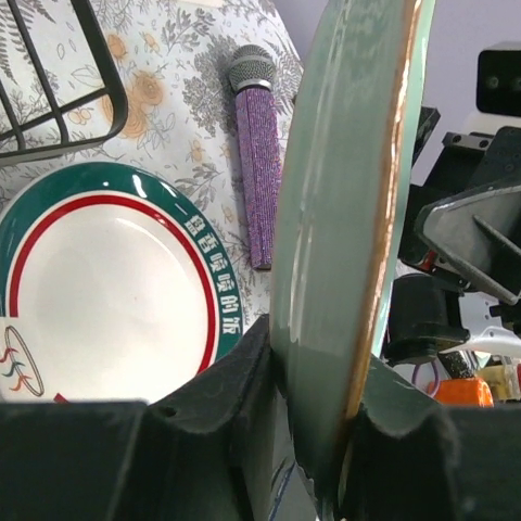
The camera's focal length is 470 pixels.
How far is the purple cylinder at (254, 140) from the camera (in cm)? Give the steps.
Actual span ≈ 23.6 cm
Opposite edges: (249, 45), (263, 270)
Span in pixels = √((263 - 249)² + (270 - 45)²) = 225 px
Depth = focal length · actual span / span in pixels = 470 · 23.6 / 225 = 49.3 cm
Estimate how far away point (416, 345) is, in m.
0.459
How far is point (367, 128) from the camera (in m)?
0.068
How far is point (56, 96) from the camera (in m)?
0.318
